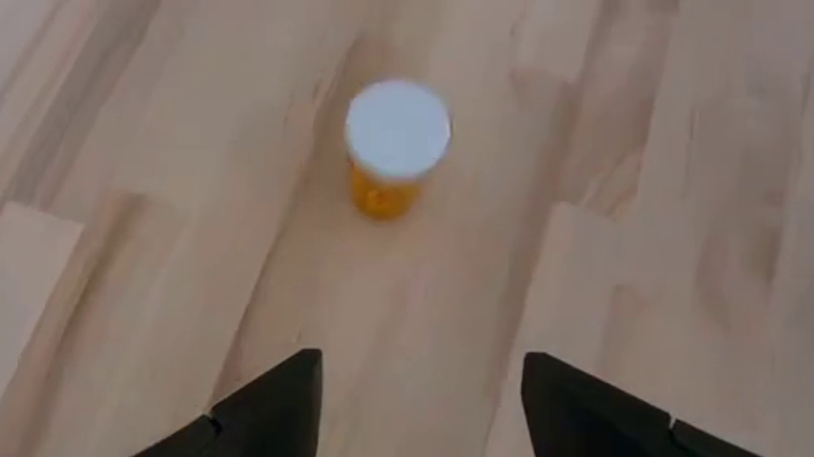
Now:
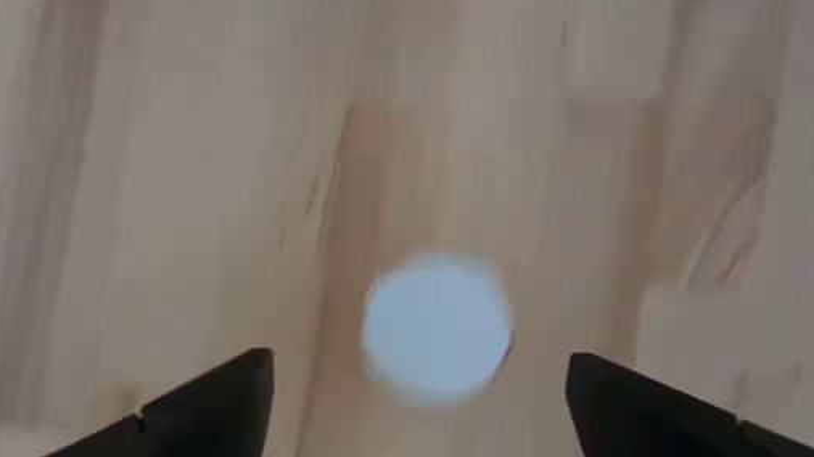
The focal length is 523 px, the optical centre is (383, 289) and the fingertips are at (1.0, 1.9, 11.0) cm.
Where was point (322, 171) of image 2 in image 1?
[325, 77]
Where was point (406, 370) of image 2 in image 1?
[373, 154]
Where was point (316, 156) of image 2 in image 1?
[325, 64]
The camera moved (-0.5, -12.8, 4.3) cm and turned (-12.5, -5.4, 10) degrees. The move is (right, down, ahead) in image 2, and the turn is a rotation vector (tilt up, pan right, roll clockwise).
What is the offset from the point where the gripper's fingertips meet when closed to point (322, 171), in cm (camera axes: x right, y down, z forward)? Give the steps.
Match in image 1: (325, 77)
Lens distortion: small
With the camera's turn undone = (325, 77) rotated by (12.5, 5.4, -10) degrees = (320, -56)
Parallax in y = -56 - 171 = -227 px
Pixels from centre = -56 - 289 = -345 px
Depth = (focal length * move down - pixels from centre * move ahead) / parallax = (523 * (-12.8) - (-345) * 4.3) / (-227) = (-6694.4 - (-1483.5)) / (-227) = -5210.9 / (-227) = 23.0 cm
Right of the camera = (x - centre x) * depth / focal length = (322 - 383) * 23.0 / 523 = -2.7 cm
Down from the camera = (y - centre y) * depth / focal length = (171 - 289) * 23.0 / 523 = -5.2 cm
Offset = (right, down, depth) - fingertips = (-2.7, -5.2, 23.0) - (1.0, 1.9, 11.0) = (-3.7, -7.1, 12.0) cm
Between the fingers? no
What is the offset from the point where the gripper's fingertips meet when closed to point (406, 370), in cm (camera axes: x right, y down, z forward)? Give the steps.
Match in image 1: (373, 154)
Lens distortion: small
With the camera's turn undone = (373, 154) rotated by (12.5, 5.4, -10) degrees = (388, 23)
Parallax in y = 23 - 370 = -347 px
Pixels from centre = 23 - 289 = -266 px
Depth = (focal length * move down - pixels from centre * move ahead) / parallax = (523 * (-12.8) - (-266) * 4.3) / (-347) = (-6694.4 - (-1143.8)) / (-347) = -5550.6 / (-347) = 16.0 cm
Right of the camera = (x - centre x) * depth / focal length = (406 - 383) * 16.0 / 523 = 0.7 cm
Down from the camera = (y - centre y) * depth / focal length = (370 - 289) * 16.0 / 523 = 2.5 cm
Offset = (right, down, depth) - fingertips = (0.7, 2.5, 16.0) - (1.0, 1.9, 11.0) = (-0.3, 0.6, 5.0) cm
Between the fingers? no
